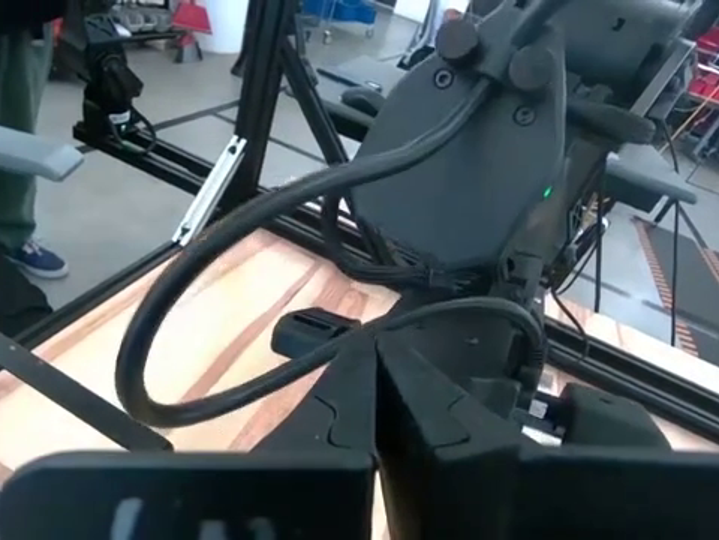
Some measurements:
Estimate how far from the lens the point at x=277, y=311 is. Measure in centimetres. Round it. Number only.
53
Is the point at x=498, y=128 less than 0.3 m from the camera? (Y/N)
Y
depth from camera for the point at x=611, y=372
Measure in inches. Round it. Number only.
24
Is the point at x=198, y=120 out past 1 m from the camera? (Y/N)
Y
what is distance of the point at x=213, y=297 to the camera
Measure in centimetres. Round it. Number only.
51
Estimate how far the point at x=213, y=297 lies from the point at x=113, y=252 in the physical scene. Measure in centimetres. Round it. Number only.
148
